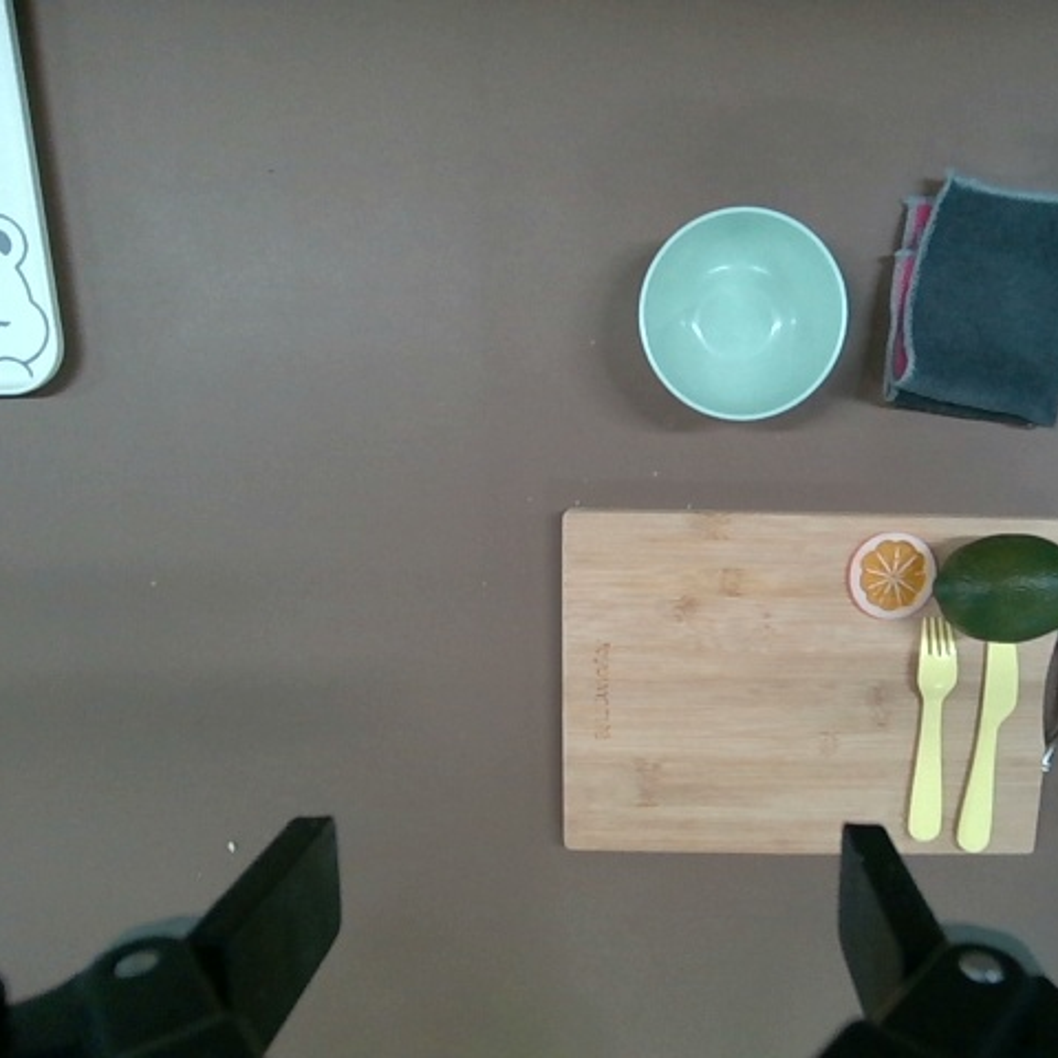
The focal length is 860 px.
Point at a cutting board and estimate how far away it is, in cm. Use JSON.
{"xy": [743, 710], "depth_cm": 57.8}
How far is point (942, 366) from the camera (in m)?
0.519
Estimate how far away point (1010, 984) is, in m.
0.101
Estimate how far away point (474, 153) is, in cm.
53.1
